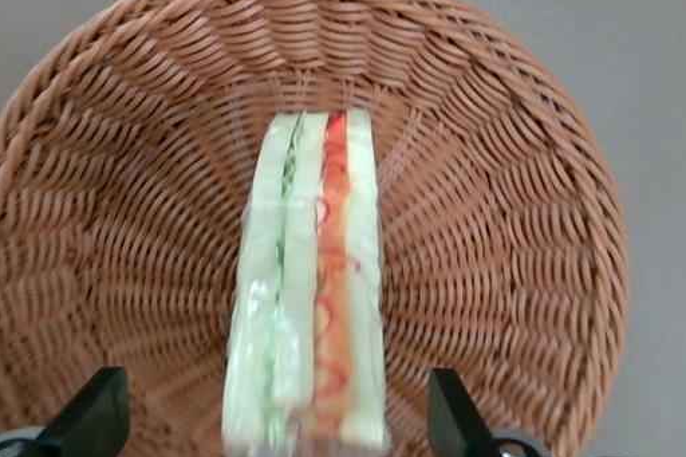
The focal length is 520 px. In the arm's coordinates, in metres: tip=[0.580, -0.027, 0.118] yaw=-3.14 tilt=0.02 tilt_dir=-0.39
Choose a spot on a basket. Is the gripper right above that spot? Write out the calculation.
Basket: at (110, 186)
Where the gripper would land: (282, 377)
Gap right in the picture: about -0.095 m
Gap up in the picture: about 0.049 m
Picture right, in the arm's axes = (cos(yaw), sin(yaw)) = (cos(-3.14), sin(-3.14)) = (-1.000, -0.002)
Picture up, in the arm's axes = (-sin(yaw), cos(yaw)) = (0.002, -1.000)
Move = gap right * picture right + gap up * picture up = -0.095 * (-1.000, -0.002) + 0.049 * (0.002, -1.000) = (0.095, -0.049) m
Target = tip + move = (0.580, -0.027) + (0.095, -0.049) = (0.675, -0.076) m
Distance to move = sqrt(0.095^2 + (-0.049)^2) = 0.107 m
Lined up (within 0.02 m)? 0.107 >= 0.02, so no
